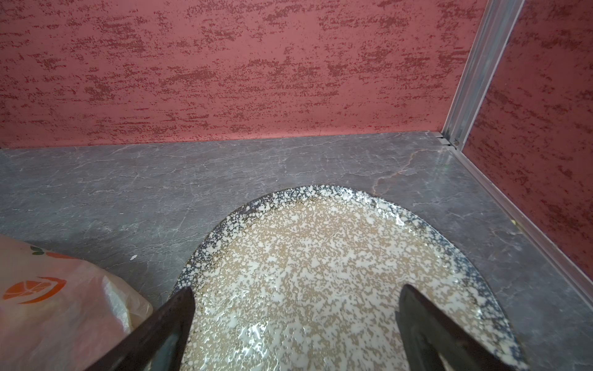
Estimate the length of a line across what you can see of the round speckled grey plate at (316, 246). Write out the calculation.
Physical size: about 27.3 cm
Edge pixels: (178, 277), (481, 277)
Size in the image = 481 - 178 = 303 px
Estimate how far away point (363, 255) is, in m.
0.217
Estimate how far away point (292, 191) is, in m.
0.286
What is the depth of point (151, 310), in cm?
19.3
